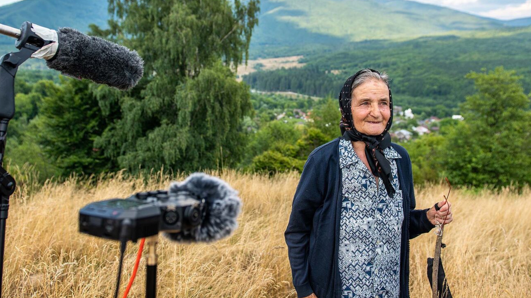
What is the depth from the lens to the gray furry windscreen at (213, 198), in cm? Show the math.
Opposite edges: (168, 191), (237, 191)
Physical span across the view ~ 18.3 cm
Span in pixels = 237 - 168 = 69 px
Focal length ~ 390 px
Depth = focal length * physical span / span in pixels = 390 * 18.3 / 69 = 103.4 cm
